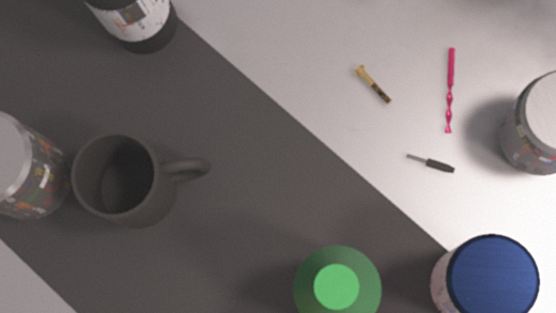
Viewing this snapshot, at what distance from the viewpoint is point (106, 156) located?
0.76m

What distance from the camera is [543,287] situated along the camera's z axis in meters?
0.75

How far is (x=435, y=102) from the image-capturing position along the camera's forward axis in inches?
30.74

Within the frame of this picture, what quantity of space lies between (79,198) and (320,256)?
197 millimetres

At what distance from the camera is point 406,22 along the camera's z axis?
2.609ft

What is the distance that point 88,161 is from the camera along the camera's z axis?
73.0 centimetres

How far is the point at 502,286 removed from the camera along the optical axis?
62.7 centimetres

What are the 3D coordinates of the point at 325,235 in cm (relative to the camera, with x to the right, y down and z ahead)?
(4.0, 6.7, 76.4)

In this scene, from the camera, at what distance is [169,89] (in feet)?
2.62

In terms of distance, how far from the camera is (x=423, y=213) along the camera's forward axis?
2.508ft

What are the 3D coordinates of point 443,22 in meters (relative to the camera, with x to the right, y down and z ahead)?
(0.145, -0.117, 0.793)

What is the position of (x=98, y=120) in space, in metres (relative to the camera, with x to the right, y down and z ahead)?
(-0.158, -0.032, 0.797)

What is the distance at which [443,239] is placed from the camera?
759 millimetres
